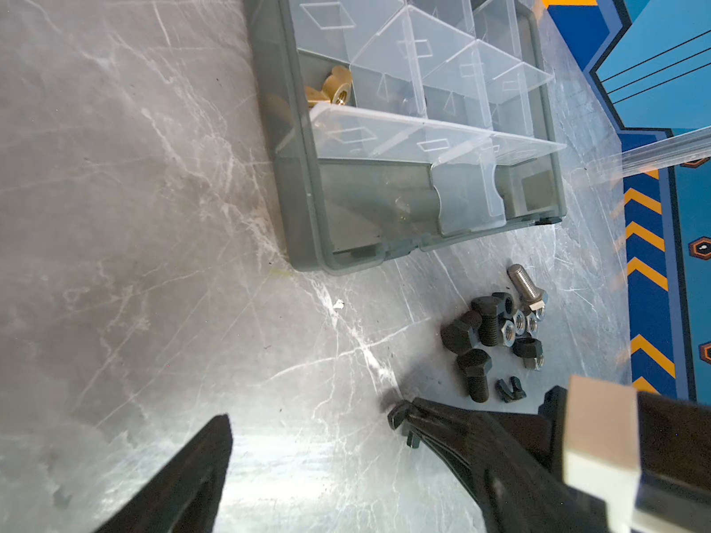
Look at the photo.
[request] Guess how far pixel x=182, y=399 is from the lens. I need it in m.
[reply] Somewhere near 0.138 m.
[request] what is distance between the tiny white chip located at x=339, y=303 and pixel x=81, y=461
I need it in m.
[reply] Roughly 0.133 m in a straight line.
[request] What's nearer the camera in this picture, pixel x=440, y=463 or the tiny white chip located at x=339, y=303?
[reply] The tiny white chip located at x=339, y=303 is closer to the camera.
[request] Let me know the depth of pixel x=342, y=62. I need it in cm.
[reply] It's 20.4 cm away.
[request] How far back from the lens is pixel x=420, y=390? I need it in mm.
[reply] It's 234 mm away.
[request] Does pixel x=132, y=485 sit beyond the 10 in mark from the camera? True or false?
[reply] False.
